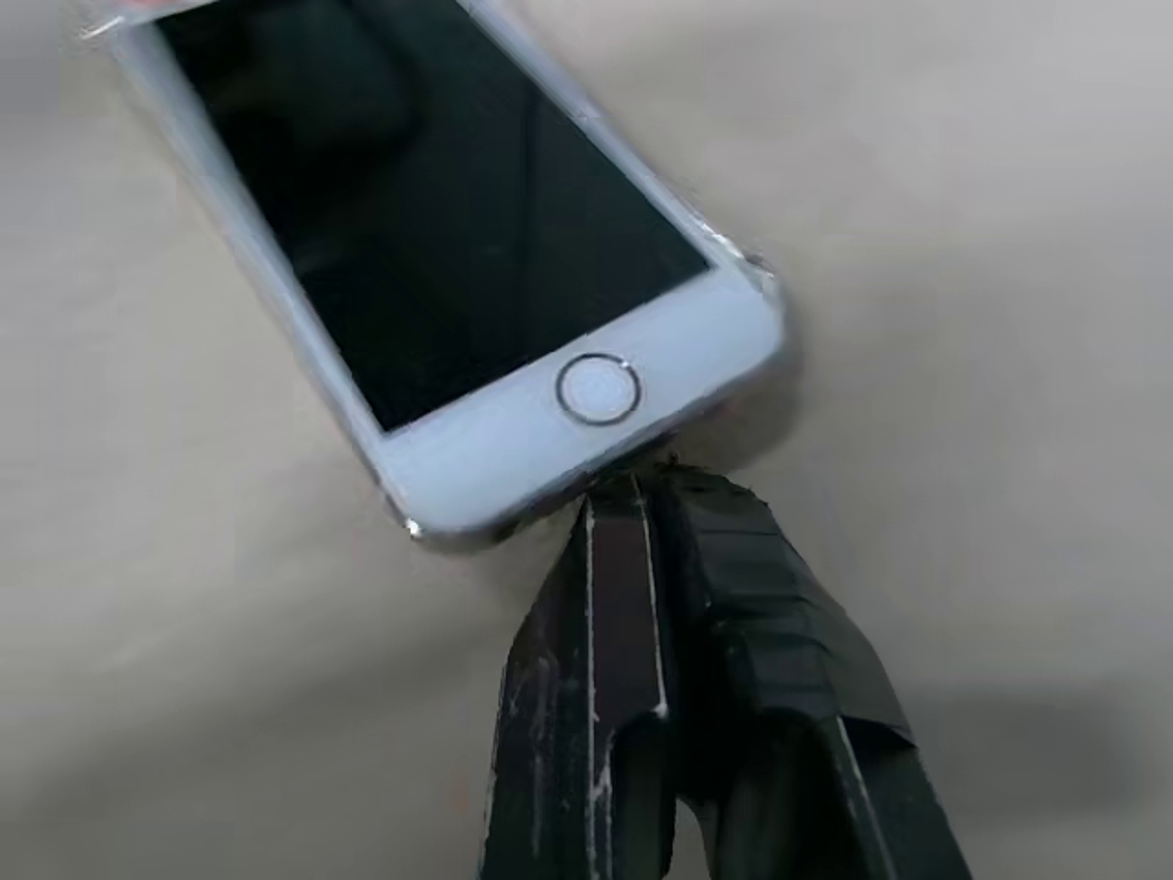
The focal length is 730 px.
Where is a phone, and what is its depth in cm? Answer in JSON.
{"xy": [506, 362], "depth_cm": 9.3}
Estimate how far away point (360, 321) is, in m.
0.095
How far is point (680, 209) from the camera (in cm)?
10.5
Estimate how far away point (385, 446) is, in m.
0.091
